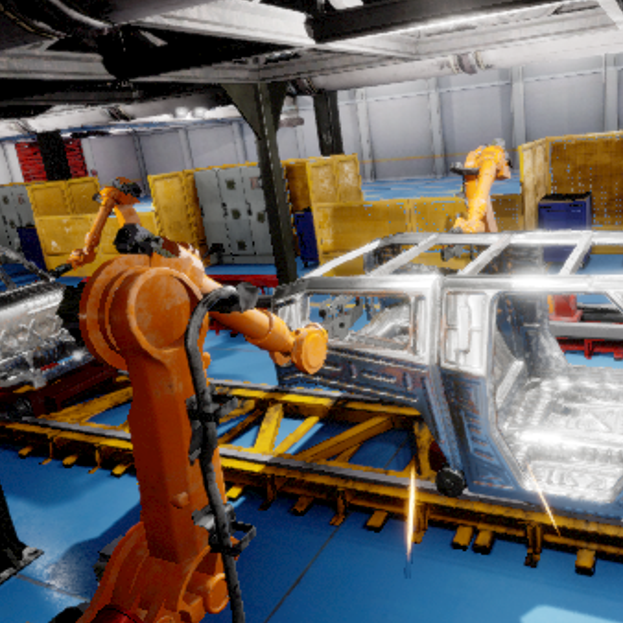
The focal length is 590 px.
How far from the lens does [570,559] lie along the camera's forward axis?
3641 millimetres

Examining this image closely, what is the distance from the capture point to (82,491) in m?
5.61

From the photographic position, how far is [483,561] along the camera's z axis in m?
3.79

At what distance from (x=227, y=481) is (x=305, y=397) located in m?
1.20

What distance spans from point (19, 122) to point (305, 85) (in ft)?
16.4

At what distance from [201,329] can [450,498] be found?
8.75 feet

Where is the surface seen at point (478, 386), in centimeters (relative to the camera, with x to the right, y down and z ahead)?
(99, 44, 340)

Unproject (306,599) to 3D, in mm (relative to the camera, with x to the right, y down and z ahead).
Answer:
(1, 1789, 3823)

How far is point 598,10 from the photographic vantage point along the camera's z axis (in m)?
4.76

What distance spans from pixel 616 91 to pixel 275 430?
23.7 metres

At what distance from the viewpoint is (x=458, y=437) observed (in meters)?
3.59

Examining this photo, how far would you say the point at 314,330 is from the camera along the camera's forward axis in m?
3.25

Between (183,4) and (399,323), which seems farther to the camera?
(399,323)

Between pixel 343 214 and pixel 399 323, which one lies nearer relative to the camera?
pixel 399 323

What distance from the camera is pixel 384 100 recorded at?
2852 centimetres

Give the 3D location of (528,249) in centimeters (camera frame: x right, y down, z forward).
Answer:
(177, -51, 458)

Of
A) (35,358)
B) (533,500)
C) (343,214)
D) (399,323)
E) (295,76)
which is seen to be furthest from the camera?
(343,214)

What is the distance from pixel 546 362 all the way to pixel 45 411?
17.0ft

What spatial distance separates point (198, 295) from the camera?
2216 mm

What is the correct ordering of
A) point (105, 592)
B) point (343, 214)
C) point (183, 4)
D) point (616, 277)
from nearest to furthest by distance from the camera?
point (183, 4) → point (105, 592) → point (616, 277) → point (343, 214)

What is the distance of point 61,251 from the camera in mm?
15491

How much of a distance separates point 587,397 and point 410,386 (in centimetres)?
206

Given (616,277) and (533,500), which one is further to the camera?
(533,500)
